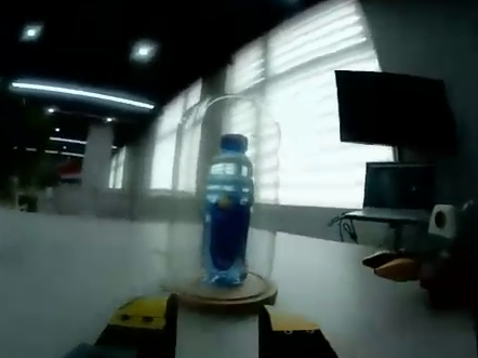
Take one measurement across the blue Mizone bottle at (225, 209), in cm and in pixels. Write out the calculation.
Real span ≈ 5.8 cm
Opposite edges: (205, 208), (250, 212)
Span in pixels = √((250 - 205)² + (212 - 208)²) = 45 px
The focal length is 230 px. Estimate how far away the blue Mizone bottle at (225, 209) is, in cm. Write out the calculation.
Depth = focal length × real span / span in pixels = 230 × 5.8 / 45 = 29.6 cm
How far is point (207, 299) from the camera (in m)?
0.252
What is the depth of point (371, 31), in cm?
107.7
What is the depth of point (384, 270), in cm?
22.5
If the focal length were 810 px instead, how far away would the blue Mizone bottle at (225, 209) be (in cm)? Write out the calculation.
Depth = focal length × real span / span in pixels = 810 × 5.8 / 45 = 104.4 cm
